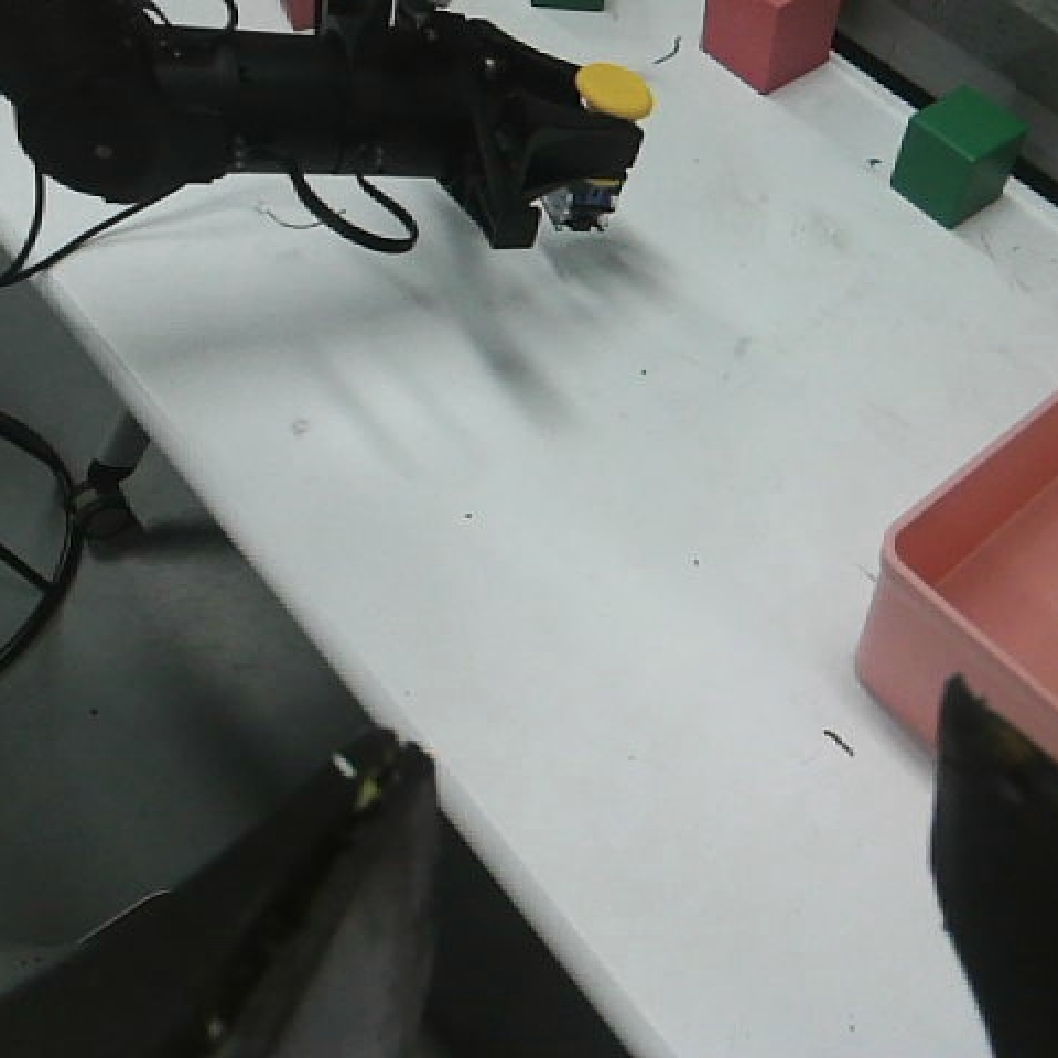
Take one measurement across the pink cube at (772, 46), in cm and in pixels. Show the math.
Actual size: about 7.8 cm
Opposite edges: (704, 46), (829, 46)
Size in pixels = 829 - 704 = 125 px
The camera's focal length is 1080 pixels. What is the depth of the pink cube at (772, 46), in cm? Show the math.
Distance = focal length * actual size / size in pixels = 1080 * 7.8 / 125 = 67.4 cm
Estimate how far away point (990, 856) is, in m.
0.098
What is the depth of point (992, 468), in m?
0.422
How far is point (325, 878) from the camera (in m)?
0.086
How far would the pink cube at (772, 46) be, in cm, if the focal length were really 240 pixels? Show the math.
Distance = focal length * actual size / size in pixels = 240 * 7.8 / 125 = 15.0 cm
